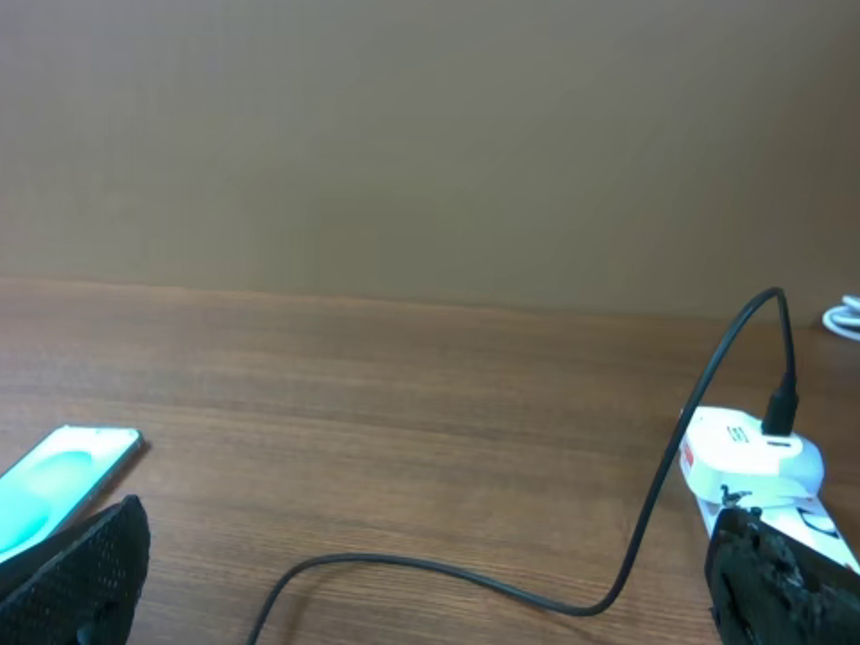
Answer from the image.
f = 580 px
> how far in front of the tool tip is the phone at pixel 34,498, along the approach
20.2 centimeters
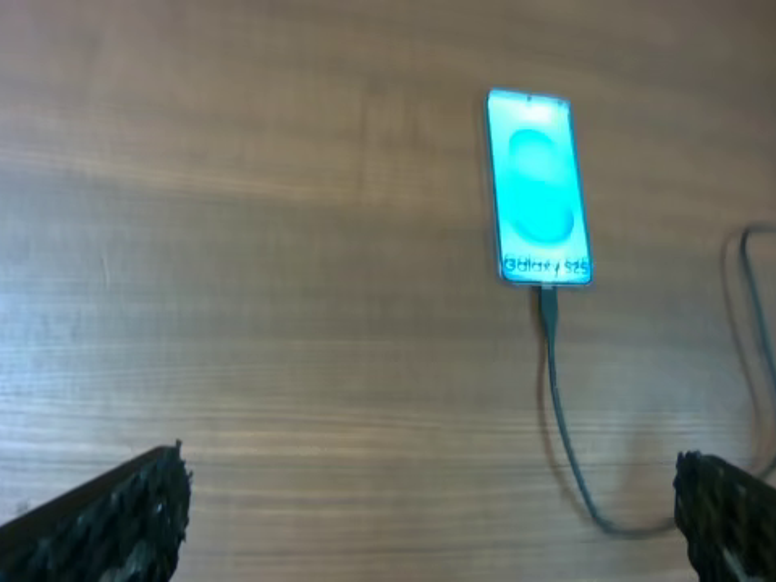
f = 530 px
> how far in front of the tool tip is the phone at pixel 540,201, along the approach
29.1 centimeters
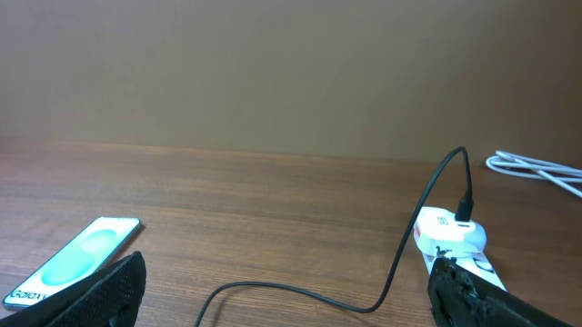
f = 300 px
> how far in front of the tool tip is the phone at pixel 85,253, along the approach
20.0 centimeters
